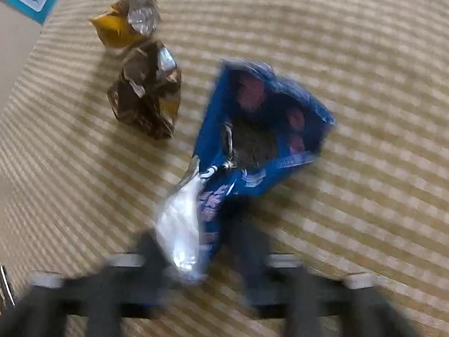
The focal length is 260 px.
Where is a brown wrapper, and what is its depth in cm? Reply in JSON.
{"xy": [143, 98], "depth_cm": 14.6}
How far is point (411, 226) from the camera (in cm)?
9.3
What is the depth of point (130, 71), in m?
0.143
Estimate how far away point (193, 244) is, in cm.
7.8
